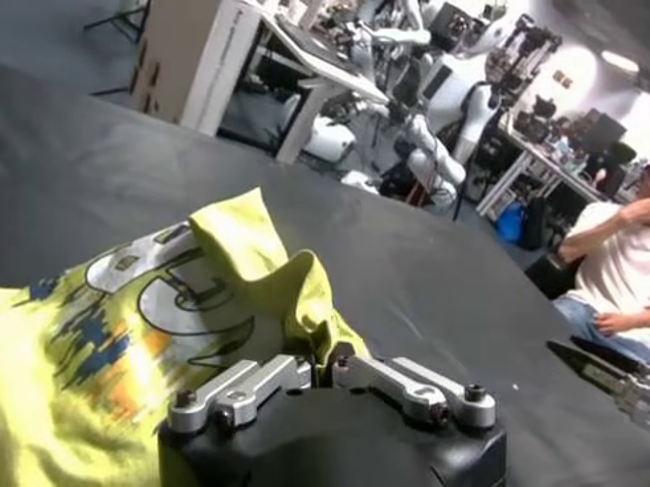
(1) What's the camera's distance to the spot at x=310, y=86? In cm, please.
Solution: 157.5 cm, roughly.
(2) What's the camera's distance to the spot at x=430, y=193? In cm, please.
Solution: 237.1 cm, roughly.
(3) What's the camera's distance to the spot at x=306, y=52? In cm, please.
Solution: 145.3 cm, roughly.
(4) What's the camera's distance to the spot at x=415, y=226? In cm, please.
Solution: 74.2 cm, roughly.
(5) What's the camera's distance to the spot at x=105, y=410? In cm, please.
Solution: 22.3 cm, roughly.
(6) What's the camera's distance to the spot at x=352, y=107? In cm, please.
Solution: 231.2 cm, roughly.
